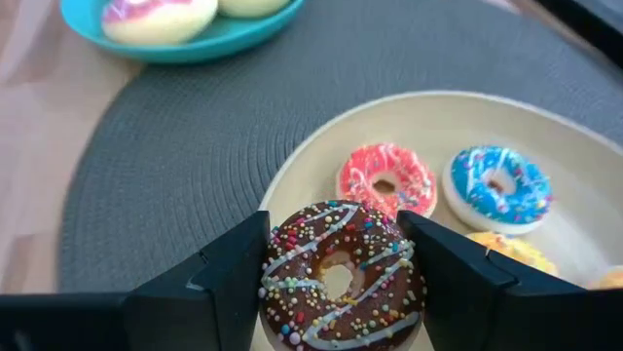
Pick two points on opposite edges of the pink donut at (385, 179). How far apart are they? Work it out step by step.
Actual size ~ 4.7 cm
Opposite edges: (345, 163), (436, 196)
Size in pixels = sqrt((436 - 345)**2 + (196 - 163)**2) = 97 px
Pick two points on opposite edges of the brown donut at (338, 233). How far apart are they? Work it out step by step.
Actual size ~ 4.1 cm
Opposite edges: (264, 275), (420, 275)
Size in pixels = 420 - 264 = 156 px
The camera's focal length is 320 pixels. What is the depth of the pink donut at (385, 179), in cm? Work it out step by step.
Depth = focal length * actual size / size in pixels = 320 * 4.7 / 97 = 15.5 cm
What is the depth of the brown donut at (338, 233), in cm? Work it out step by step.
Depth = focal length * actual size / size in pixels = 320 * 4.1 / 156 = 8.4 cm
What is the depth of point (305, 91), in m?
0.22
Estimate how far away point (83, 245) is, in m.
0.16
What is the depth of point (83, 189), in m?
0.18
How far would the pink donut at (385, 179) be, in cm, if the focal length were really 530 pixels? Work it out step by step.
Depth = focal length * actual size / size in pixels = 530 * 4.7 / 97 = 25.7 cm
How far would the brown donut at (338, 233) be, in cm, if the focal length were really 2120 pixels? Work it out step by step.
Depth = focal length * actual size / size in pixels = 2120 * 4.1 / 156 = 55.7 cm
